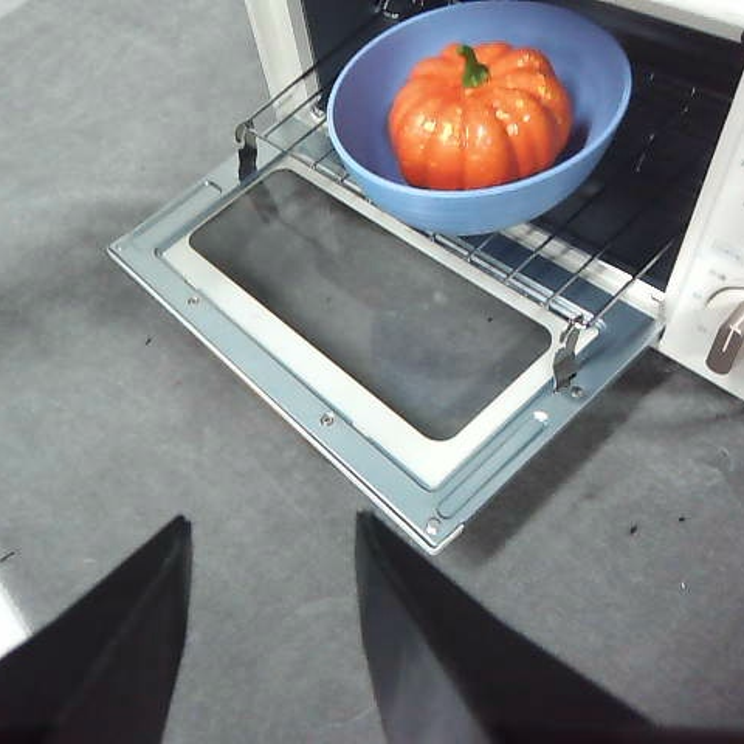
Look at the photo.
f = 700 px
Which gripper side, left or right, should face the pumpkin for a sideways push, as the camera sees it?
1: left 2: right
Answer: 2
Panning which way, left or right, would carry the bowl located at (x=589, y=61) out of view before it ever reaches the centre?
1: right 2: left
Answer: 2
